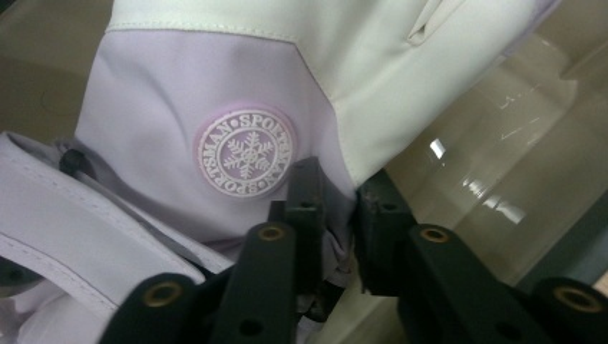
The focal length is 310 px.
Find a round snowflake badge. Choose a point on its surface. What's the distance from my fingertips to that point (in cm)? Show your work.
Where the fingertips would meet: at (328, 189), depth: about 11.2 cm
Round snowflake badge: at (245, 152), depth: about 8.0 cm
Ahead = object depth - fingertip depth = 8.0 - 11.2 = -3.2 cm
Right of the fingertips: about -2.4 cm
Down from the fingertips: about -1.1 cm
Total distance = sqrt(ahead^2 + right^2 + down^2) = sqrt((-3.2)^2 + (-2.4)^2 + (-1.1)^2) = 4.1 cm
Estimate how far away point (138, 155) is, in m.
0.079
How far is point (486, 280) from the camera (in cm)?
5.5
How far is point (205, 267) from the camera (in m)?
0.075
